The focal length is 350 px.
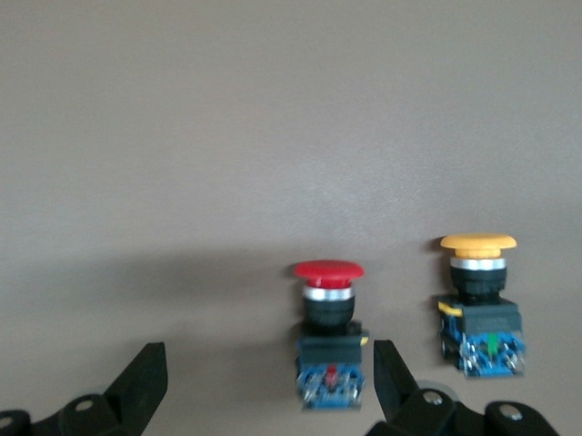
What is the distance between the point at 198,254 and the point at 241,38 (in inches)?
5.36

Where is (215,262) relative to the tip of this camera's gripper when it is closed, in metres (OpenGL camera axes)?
(-0.036, 0.033, -0.048)

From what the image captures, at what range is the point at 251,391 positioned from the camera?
21.1 cm

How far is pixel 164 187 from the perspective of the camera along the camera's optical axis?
0.212m

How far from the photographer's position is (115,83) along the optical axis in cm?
21.3

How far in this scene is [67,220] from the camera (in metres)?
0.209

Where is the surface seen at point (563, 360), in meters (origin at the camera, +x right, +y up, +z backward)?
(0.169, -0.088, -0.219)

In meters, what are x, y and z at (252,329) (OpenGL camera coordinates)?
(-0.025, -0.066, -0.212)

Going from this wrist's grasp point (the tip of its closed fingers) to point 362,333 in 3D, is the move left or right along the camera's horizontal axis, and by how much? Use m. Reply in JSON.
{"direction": "right", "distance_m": 0.049}

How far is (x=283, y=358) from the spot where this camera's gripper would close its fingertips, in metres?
0.055

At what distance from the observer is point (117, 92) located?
213 mm

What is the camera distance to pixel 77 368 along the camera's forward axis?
20.6 cm

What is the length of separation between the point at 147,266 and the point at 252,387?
9.6 cm

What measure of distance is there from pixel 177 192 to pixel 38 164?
85 millimetres

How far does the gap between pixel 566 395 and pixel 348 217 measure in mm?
176

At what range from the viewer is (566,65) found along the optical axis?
22.5 cm

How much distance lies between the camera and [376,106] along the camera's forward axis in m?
0.219

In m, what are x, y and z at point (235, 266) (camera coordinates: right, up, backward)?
(-0.034, -0.028, -0.213)

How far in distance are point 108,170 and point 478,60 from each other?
241mm

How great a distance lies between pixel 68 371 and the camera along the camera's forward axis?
20.6 centimetres

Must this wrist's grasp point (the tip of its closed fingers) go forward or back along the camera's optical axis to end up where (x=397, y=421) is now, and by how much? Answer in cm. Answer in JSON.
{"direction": "back", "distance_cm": 7.3}

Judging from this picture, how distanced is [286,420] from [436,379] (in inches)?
3.75
